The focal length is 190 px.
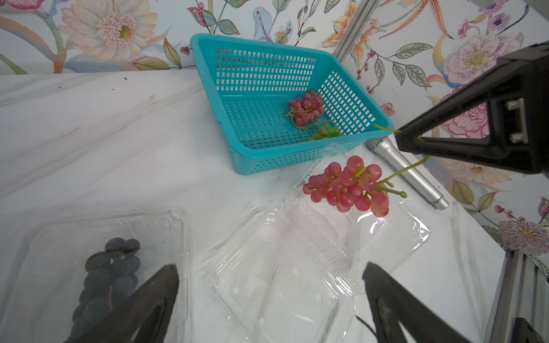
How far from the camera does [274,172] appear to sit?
1.189 feet

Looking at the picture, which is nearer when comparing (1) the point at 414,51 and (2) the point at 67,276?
(2) the point at 67,276

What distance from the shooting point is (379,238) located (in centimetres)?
36.1

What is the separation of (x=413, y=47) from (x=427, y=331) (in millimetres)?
706

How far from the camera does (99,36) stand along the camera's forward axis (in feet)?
1.056

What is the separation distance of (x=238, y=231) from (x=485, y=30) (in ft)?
2.231

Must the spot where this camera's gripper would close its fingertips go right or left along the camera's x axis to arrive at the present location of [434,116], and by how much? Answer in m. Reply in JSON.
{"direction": "right", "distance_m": 0.123}

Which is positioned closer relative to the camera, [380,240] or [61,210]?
[61,210]

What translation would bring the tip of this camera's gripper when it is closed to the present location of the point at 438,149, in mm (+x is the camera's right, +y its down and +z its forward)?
(132, -64, 58)

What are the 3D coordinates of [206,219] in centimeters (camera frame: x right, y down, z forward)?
(-9.4, 7.0, 27.6)

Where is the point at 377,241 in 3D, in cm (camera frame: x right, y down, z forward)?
(19.5, 12.8, 35.6)

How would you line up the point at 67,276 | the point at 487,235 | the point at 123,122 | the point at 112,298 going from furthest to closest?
the point at 487,235 → the point at 123,122 → the point at 67,276 → the point at 112,298

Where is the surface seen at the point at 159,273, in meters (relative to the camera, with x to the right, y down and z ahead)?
(-0.049, 0.043, 0.084)

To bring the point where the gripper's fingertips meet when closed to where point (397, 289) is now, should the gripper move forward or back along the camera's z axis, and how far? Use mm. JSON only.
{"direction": "back", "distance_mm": 21}

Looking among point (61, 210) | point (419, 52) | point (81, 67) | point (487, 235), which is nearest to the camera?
point (61, 210)

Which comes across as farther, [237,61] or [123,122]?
[237,61]

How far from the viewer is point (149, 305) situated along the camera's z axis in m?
0.074

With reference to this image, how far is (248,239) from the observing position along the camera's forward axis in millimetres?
280

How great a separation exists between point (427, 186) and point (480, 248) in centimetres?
17.4

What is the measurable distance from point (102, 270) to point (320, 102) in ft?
1.519

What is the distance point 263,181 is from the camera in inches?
13.51

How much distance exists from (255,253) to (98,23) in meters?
0.423

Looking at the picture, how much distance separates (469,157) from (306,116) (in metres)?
0.314

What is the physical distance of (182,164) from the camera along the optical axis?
0.309 meters

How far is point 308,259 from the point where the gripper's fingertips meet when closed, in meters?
0.222

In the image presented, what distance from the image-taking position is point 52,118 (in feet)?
0.917

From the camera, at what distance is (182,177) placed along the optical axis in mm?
297
